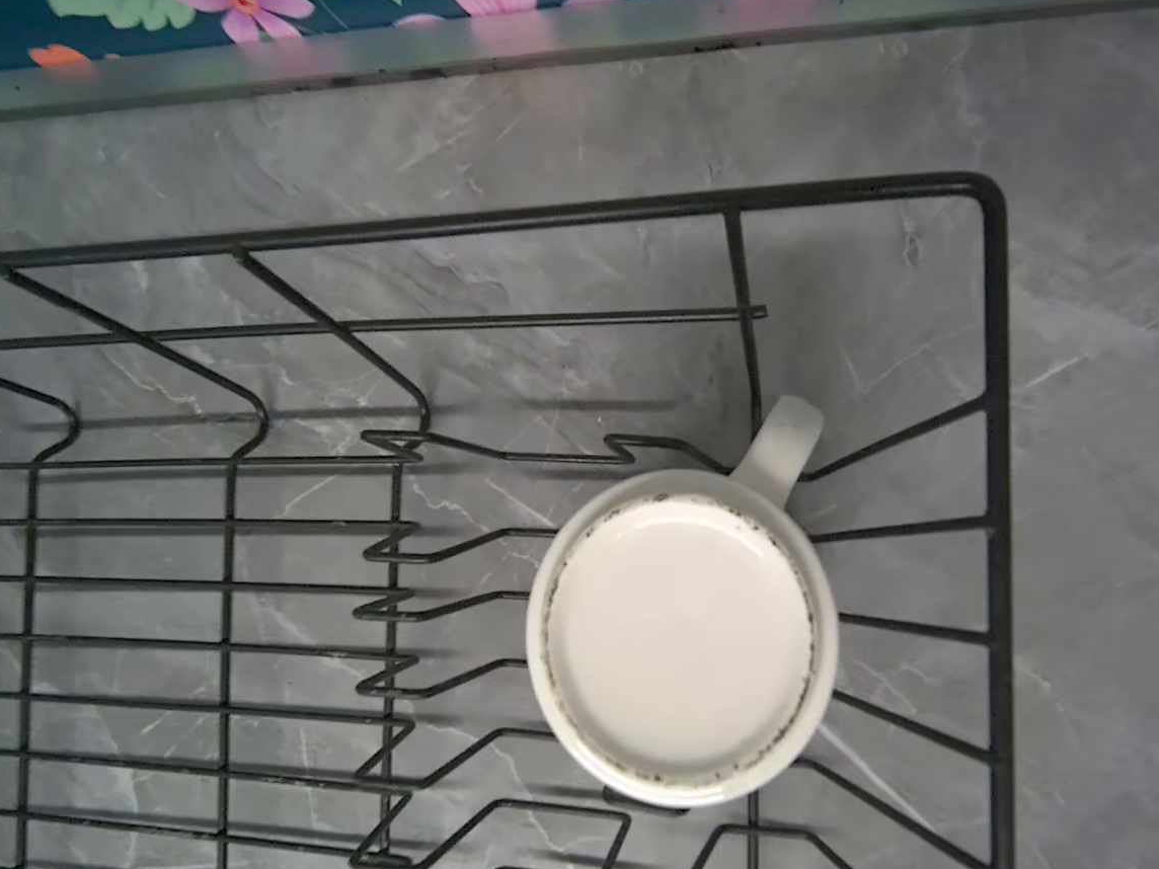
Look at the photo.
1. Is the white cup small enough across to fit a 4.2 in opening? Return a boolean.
True
